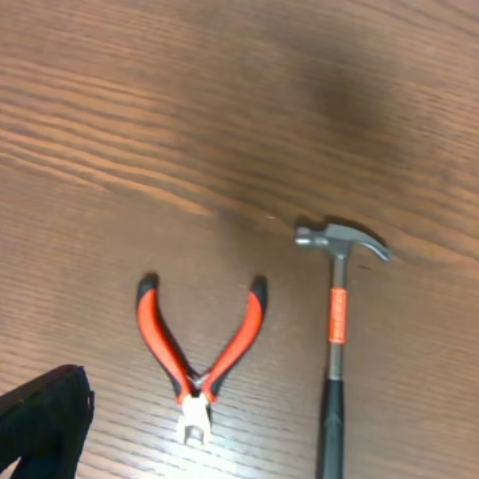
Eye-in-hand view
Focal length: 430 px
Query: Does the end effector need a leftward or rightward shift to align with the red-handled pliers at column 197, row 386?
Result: Left, I think.
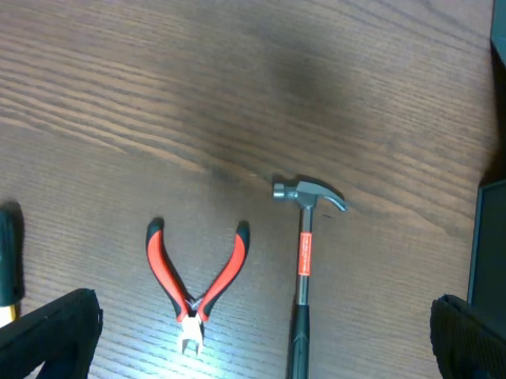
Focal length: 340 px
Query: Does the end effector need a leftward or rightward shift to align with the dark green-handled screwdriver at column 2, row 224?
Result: Left, I think.
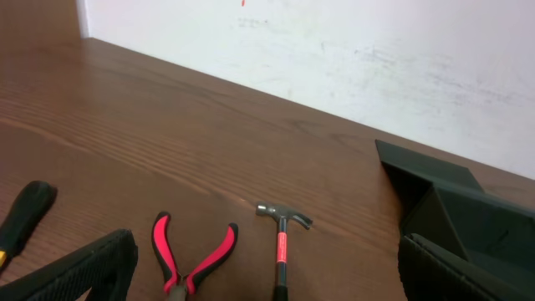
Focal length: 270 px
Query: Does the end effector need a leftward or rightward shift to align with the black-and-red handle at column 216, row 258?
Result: Left, I think.
